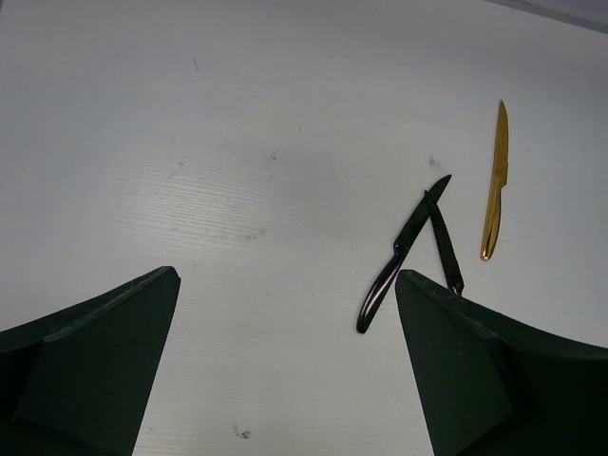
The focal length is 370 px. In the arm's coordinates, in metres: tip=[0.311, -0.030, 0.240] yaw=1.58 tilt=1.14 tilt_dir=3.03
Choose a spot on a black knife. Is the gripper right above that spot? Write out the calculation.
Black knife: at (412, 228)
Where the gripper would land: (241, 304)
Error right in the image ≈ 0.184 m
Error up in the image ≈ 0.085 m
Image right, in the arm's axes = (cos(yaw), sin(yaw)) = (cos(1.58), sin(1.58)) = (-0.009, 1.000)
Image up, in the arm's axes = (-sin(yaw), cos(yaw)) = (-1.000, -0.009)
Move = error right · image right + error up · image up = 0.184 · (-0.009, 1.000) + 0.085 · (-1.000, -0.009) = (-0.087, 0.183) m
New position = tip + move = (0.311, -0.030) + (-0.087, 0.183) = (0.224, 0.153) m
Length of the move = √((-0.087)² + 0.183²) = 0.203 m
Lined up (within 0.02 m)? 0.203 ≥ 0.02, so no
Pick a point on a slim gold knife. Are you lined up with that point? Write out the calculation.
Slim gold knife: at (501, 147)
Where the gripper would land: (241, 304)
Error right in the image ≈ 0.315 m
Error up in the image ≈ 0.197 m
Image right, in the arm's axes = (cos(yaw), sin(yaw)) = (cos(1.58), sin(1.58)) = (-0.009, 1.000)
Image up, in the arm's axes = (-sin(yaw), cos(yaw)) = (-1.000, -0.009)
Move = error right · image right + error up · image up = 0.315 · (-0.009, 1.000) + 0.197 · (-1.000, -0.009) = (-0.200, 0.313) m
New position = tip + move = (0.311, -0.030) + (-0.200, 0.313) = (0.111, 0.283) m
Length of the move = √((-0.200)² + 0.313²) = 0.371 m
Lined up (within 0.02 m)? 0.371 ≥ 0.02, so no
